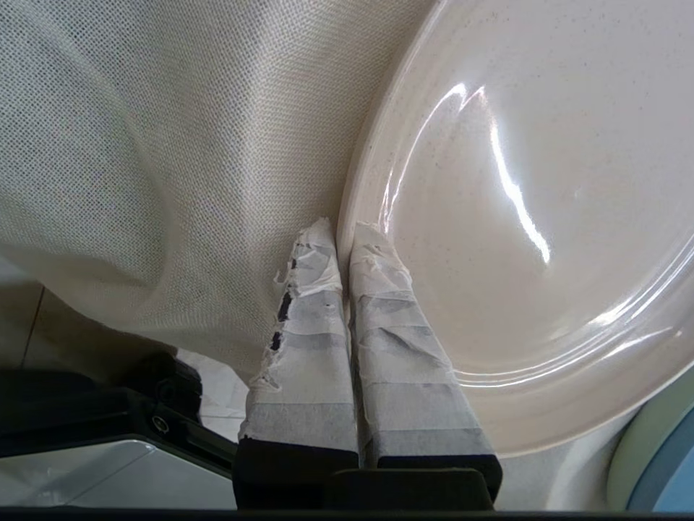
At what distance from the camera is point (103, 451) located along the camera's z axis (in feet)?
1.315

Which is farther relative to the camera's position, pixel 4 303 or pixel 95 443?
pixel 4 303

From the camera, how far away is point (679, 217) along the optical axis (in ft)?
0.713

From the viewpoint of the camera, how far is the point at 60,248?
124 millimetres

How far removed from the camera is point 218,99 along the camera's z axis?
0.102m

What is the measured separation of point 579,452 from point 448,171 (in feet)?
0.686

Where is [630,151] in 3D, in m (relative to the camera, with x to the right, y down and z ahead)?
(0.108, -0.042, 0.191)

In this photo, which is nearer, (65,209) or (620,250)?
(65,209)

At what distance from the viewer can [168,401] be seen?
0.525 meters

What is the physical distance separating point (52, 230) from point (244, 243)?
5.4 centimetres

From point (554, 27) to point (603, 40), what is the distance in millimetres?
23

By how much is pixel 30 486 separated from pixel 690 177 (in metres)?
0.506

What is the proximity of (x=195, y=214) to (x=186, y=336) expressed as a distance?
0.045m

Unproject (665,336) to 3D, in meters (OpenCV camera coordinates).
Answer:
(0.141, 0.034, 0.222)

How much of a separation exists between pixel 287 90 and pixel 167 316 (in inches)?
2.80

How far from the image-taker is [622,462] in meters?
0.294

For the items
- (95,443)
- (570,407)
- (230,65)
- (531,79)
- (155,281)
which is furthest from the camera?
(95,443)

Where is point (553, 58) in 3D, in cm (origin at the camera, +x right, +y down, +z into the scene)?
(6.6, -6.5, 15.9)

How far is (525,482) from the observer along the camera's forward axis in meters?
0.284

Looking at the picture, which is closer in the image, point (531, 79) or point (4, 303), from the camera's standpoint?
point (531, 79)

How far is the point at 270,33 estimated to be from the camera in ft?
0.320

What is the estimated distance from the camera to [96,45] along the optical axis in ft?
0.322

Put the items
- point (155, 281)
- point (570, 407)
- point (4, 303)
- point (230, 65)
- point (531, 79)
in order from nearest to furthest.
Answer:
1. point (230, 65)
2. point (155, 281)
3. point (531, 79)
4. point (570, 407)
5. point (4, 303)
